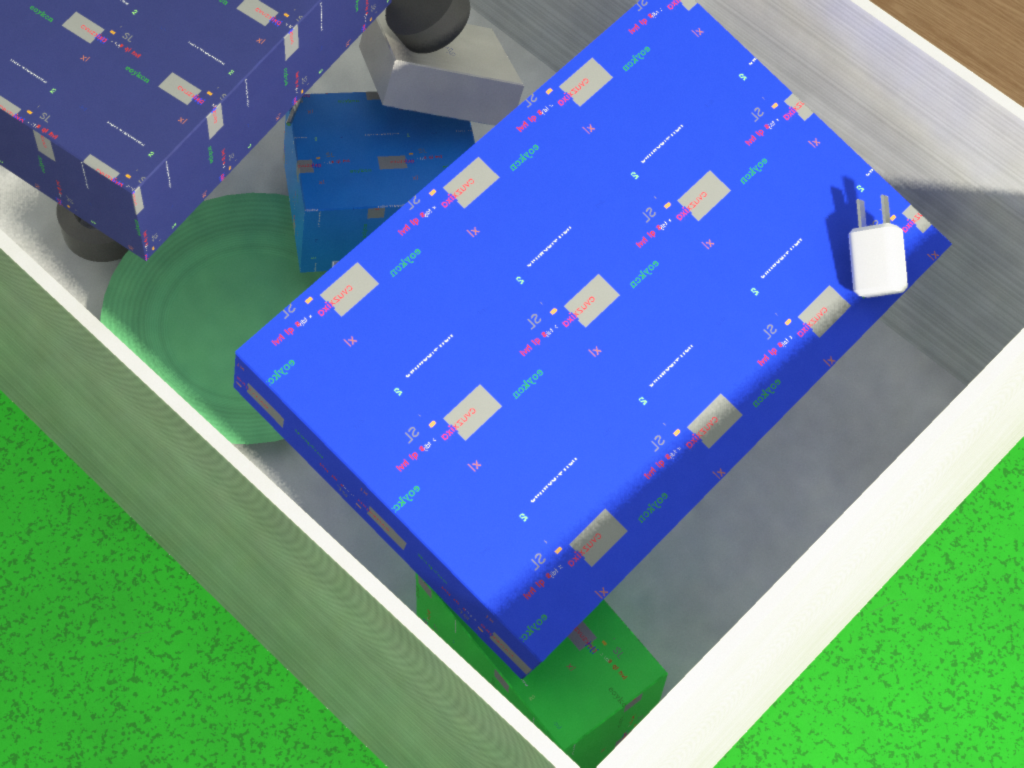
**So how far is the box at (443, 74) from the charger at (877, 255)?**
276 mm.

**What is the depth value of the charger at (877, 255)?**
887 mm.

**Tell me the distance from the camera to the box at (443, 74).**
1017 mm.

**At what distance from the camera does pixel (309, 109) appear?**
1052 mm.

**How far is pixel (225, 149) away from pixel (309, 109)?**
121 mm.

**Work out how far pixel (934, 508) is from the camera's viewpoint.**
945 mm.

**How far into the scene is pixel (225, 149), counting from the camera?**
941 mm.

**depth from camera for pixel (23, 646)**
960 mm.

